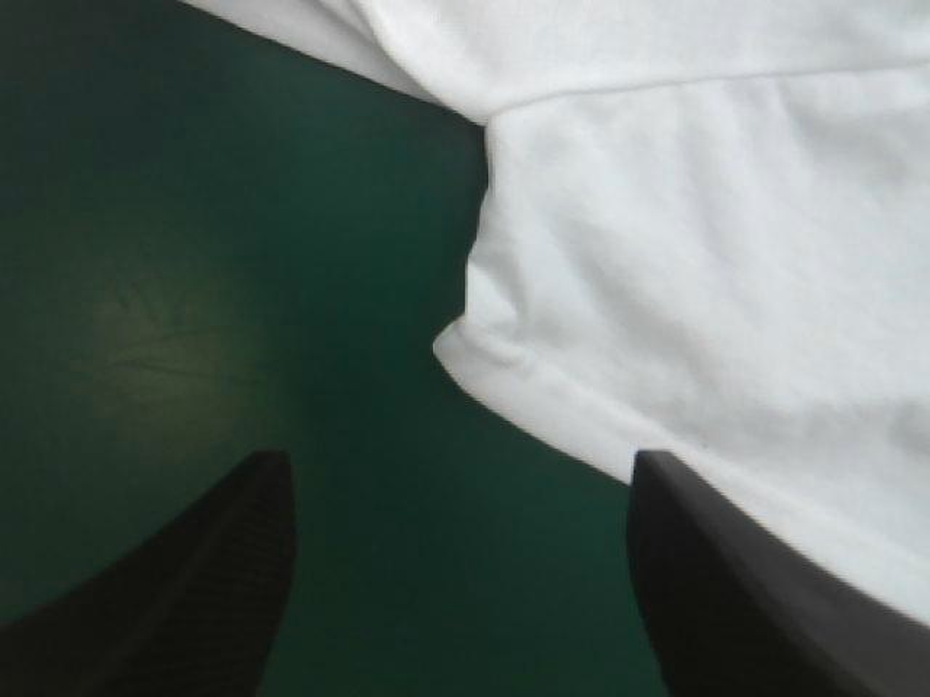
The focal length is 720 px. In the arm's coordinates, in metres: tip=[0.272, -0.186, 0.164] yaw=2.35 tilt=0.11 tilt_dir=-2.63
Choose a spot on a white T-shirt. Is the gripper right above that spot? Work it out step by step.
White T-shirt: pixel (699, 263)
Going straight down, the gripper lands at: (454, 346)
Offset right in the image ~ 0.068 m
Offset up in the image ~ 0.022 m
Image right, in the arm's axes = (cos(yaw), sin(yaw)) = (cos(2.35), sin(2.35)) = (-0.703, 0.711)
Image up, in the arm's axes = (-sin(yaw), cos(yaw)) = (-0.711, -0.703)
Move = offset right * image right + offset up * image up = 0.068 * (-0.703, 0.711) + 0.022 * (-0.711, -0.703) = (-0.063, 0.033) m
New position = tip + move = (0.272, -0.186) + (-0.063, 0.033) = (0.209, -0.153) m
Distance to move = sqrt((-0.063)**2 + 0.033**2) = 0.071 m
Lined up (within 0.02 m)? 0.071 >= 0.02, so no
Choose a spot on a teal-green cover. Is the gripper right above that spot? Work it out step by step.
Teal-green cover: pixel (218, 292)
Going straight down, the gripper lands at: (454, 346)
Offset right in the image ~ -0.064 m
Offset up in the image ~ 0.017 m
Image right, in the arm's axes = (cos(yaw), sin(yaw)) = (cos(2.35), sin(2.35)) = (-0.703, 0.711)
Image up, in the arm's axes = (-sin(yaw), cos(yaw)) = (-0.711, -0.703)
Move = offset right * image right + offset up * image up = -0.064 * (-0.703, 0.711) + 0.017 * (-0.711, -0.703) = (0.033, -0.057) m
New position = tip + move = (0.272, -0.186) + (0.033, -0.057) = (0.305, -0.243) m
Distance to move = sqrt(0.033**2 + (-0.057)**2) = 0.066 m
Lined up (within 0.02 m)? 0.066 >= 0.02, so no
